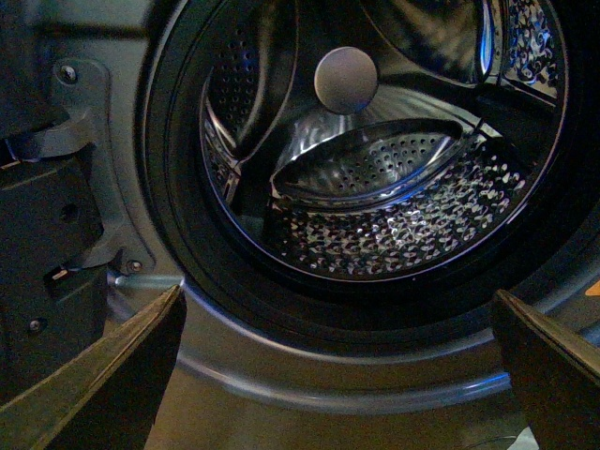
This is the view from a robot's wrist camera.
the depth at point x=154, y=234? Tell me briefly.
Roughly 27.6 cm from the viewpoint.
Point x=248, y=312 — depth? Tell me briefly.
Close to 32.8 cm.
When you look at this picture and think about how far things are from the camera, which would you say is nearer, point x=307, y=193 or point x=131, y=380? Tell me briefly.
Point x=131, y=380.
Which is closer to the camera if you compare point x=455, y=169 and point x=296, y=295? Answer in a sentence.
It's point x=296, y=295.
